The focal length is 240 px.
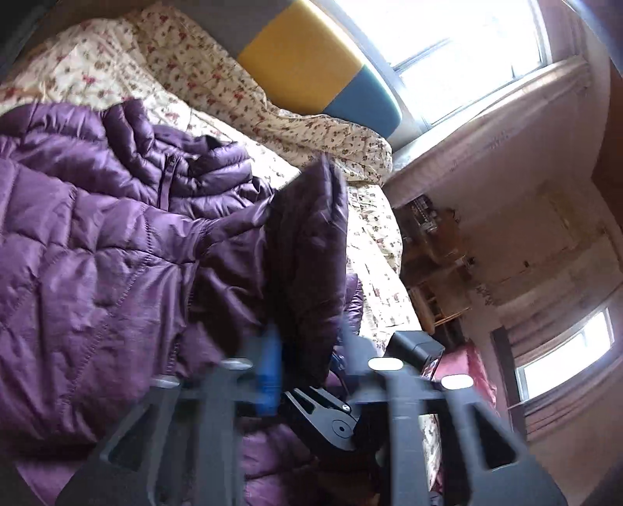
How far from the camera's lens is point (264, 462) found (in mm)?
131

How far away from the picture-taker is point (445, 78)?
0.934 m

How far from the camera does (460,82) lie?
932mm

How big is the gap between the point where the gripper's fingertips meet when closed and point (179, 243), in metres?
0.113

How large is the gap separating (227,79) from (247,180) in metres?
0.541

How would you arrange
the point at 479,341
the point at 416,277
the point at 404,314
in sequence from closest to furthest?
the point at 404,314, the point at 416,277, the point at 479,341

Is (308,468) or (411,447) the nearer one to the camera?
(411,447)

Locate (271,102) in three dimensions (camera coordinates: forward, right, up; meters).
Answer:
(0.676, -0.137, 0.532)

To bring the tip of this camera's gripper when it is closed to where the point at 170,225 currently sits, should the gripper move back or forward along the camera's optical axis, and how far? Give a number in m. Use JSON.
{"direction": "forward", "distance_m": 0.030}

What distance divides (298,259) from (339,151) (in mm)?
942

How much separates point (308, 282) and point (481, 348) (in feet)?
10.028

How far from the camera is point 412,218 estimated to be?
1.540m

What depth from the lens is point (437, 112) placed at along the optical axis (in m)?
1.122

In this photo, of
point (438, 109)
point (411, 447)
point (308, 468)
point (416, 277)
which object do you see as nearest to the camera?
point (411, 447)

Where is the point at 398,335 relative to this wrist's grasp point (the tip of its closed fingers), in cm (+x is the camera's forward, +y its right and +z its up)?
(2.2, 5.9, -1.6)

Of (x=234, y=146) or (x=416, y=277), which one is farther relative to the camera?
(x=416, y=277)

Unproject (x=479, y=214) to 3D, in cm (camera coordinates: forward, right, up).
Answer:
(193.8, 165.9, 46.4)

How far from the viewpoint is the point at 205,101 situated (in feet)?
1.858

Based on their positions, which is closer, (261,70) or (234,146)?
(234,146)

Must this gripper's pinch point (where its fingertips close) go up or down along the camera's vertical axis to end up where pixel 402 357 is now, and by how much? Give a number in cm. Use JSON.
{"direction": "down", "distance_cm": 3.0}

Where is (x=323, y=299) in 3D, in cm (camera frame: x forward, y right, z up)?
(9.9, 0.5, -1.6)

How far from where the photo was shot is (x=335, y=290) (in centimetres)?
9.8

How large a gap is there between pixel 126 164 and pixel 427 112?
5.031 feet

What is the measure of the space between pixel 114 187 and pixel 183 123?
0.281 meters

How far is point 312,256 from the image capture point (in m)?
0.098

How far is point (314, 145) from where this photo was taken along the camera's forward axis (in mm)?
859
